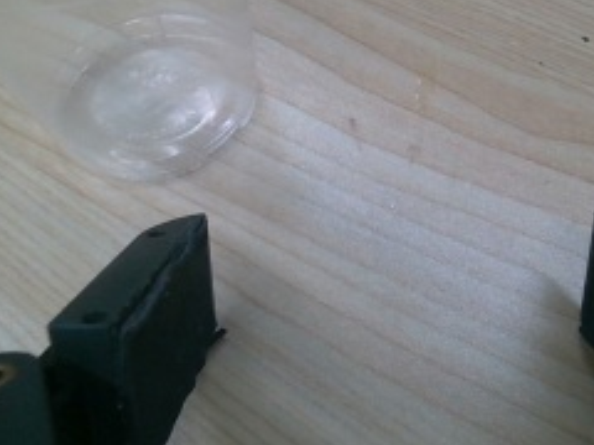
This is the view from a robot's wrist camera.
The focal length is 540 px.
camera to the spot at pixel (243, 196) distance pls 12.0 cm.
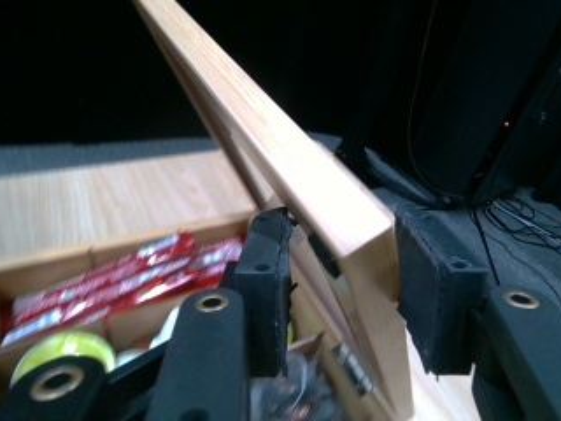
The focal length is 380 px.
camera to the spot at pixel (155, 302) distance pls 29.4 cm.
